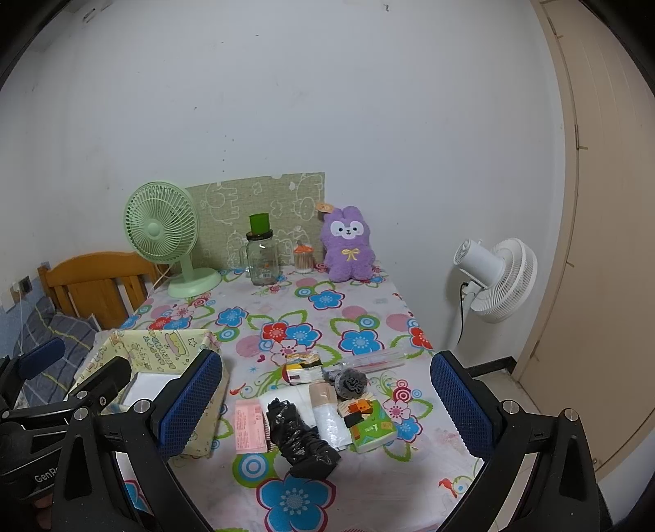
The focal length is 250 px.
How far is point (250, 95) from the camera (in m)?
0.57
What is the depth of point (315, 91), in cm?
58.4
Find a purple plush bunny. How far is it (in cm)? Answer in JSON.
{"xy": [348, 245], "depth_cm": 66.1}
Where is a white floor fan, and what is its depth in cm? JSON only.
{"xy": [497, 278], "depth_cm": 64.3}
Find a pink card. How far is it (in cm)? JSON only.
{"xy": [247, 426], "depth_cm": 27.7}
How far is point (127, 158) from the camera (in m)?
0.59
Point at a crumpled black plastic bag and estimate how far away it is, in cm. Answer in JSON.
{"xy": [301, 438], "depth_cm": 24.1}
